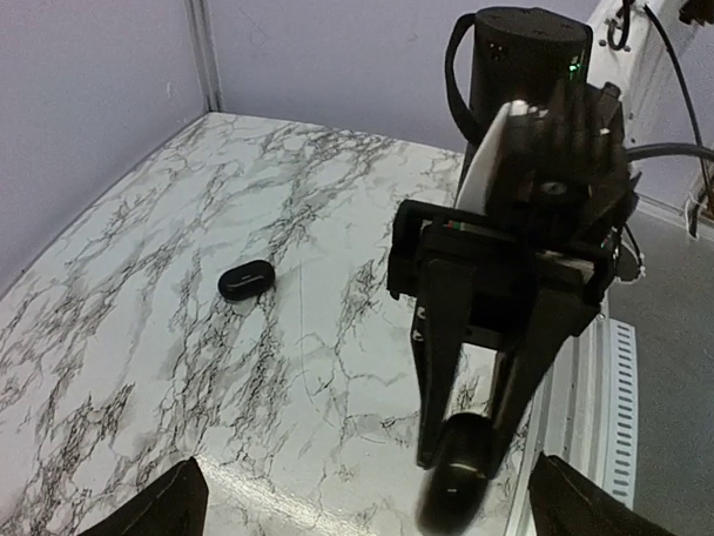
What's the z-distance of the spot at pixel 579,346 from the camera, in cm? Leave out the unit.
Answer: 39.1
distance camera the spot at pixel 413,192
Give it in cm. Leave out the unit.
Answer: 56.9
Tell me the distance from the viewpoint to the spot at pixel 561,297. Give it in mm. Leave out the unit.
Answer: 139
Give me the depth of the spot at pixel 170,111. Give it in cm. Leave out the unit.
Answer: 72.1
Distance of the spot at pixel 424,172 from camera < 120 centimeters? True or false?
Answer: True.
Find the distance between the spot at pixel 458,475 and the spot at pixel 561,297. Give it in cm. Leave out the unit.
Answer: 7.6
